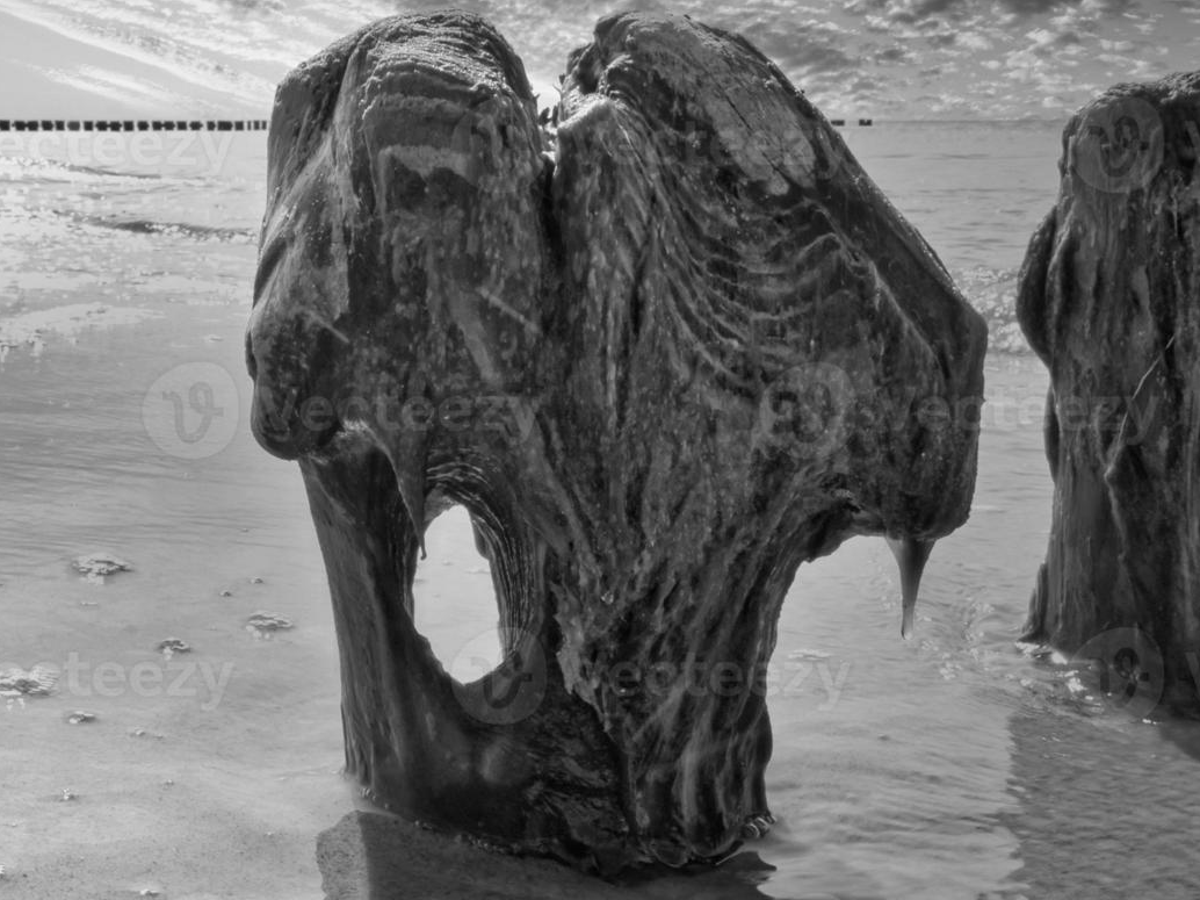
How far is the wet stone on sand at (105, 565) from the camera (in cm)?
411.3
